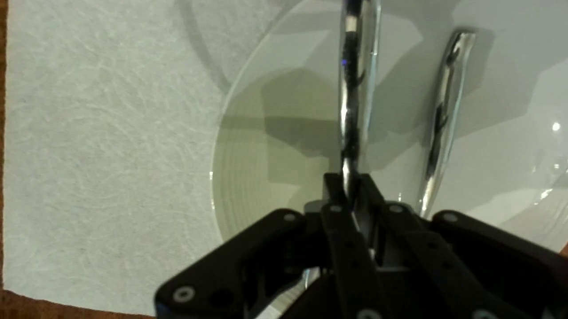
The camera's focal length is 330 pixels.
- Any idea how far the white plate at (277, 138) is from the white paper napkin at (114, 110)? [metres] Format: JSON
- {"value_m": 0.088}
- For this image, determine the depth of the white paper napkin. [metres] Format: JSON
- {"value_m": 0.173}
